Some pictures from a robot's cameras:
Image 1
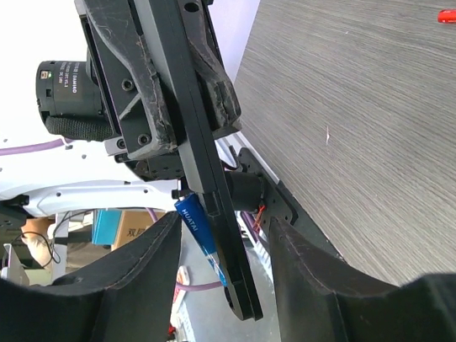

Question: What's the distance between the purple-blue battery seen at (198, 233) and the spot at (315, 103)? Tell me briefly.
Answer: Close to 352 mm.

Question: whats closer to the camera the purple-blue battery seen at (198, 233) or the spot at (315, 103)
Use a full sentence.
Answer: The purple-blue battery seen at (198, 233) is closer to the camera.

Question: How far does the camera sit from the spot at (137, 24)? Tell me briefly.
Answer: Somewhere near 152 mm.

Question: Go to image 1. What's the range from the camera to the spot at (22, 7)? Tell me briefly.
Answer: Its depth is about 581 mm.

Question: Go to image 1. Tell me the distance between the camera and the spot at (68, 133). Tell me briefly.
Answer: The spot at (68, 133) sits about 261 mm away.

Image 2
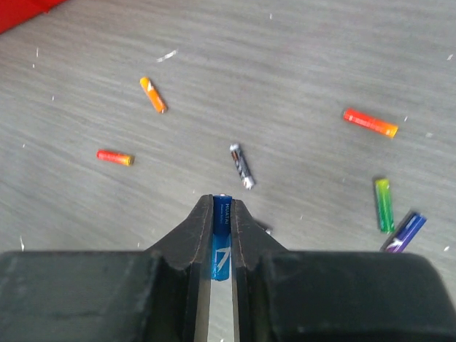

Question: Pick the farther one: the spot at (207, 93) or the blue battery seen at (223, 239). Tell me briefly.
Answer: It's the spot at (207, 93).

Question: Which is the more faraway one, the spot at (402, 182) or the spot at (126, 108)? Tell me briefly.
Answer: Probably the spot at (126, 108).

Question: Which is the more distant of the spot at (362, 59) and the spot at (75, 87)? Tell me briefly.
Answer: The spot at (75, 87).

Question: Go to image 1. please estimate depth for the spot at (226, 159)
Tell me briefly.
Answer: Maybe 642 mm.

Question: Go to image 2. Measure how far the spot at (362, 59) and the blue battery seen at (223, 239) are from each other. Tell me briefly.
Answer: Around 205 mm, point to point.

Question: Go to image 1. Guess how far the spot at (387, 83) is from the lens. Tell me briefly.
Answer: About 339 mm.

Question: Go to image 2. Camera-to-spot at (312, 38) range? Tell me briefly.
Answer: The camera is 259 mm from the spot at (312, 38).

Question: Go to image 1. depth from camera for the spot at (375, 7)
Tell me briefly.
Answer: 363 mm or so.

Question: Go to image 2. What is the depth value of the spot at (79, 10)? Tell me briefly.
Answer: The camera is 337 mm from the spot at (79, 10).

